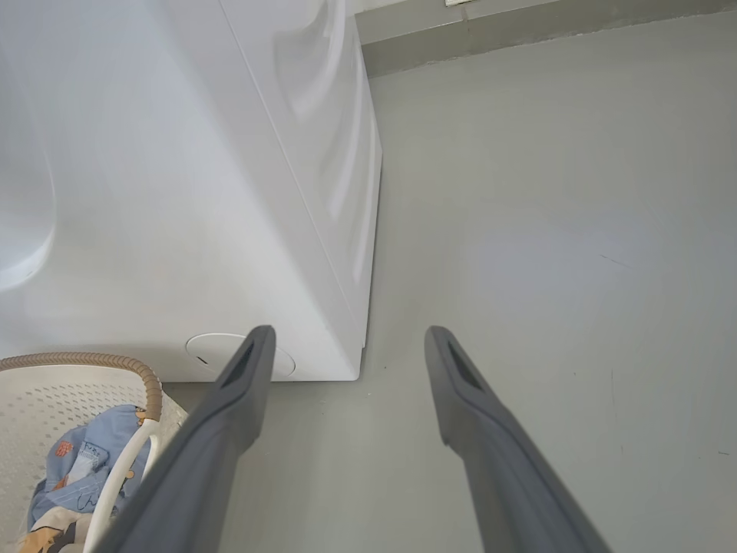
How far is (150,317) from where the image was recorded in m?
0.311

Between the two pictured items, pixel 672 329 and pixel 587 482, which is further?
pixel 672 329

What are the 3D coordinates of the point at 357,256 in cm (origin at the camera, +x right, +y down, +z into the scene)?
(-1.2, -2.3, 41.6)

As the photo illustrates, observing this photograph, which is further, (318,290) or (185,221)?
(318,290)

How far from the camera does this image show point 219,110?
167 millimetres

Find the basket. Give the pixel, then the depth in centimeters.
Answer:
(1, 431), 37.7 centimeters

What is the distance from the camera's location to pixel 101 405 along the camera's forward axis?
40.7 centimetres

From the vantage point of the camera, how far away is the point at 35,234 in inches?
9.74

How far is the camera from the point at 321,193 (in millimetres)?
304

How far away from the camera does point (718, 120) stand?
1.735 ft

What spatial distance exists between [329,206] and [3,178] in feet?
0.748

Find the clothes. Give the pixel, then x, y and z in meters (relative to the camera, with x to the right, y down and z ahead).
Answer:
(84, 468), at (-0.308, 0.210, 0.375)

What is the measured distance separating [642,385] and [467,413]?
14.59 inches

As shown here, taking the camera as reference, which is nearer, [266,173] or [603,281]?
[266,173]

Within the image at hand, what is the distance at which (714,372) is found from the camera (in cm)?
35.0

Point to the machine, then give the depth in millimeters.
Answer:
[154, 192], 198 millimeters

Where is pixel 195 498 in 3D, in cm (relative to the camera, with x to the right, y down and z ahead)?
(-2.7, 3.5, 5.7)

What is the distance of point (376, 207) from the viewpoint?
1.823 feet

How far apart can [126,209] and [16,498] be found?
431 mm

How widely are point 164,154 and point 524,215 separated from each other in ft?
1.465

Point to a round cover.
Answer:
[225,353]
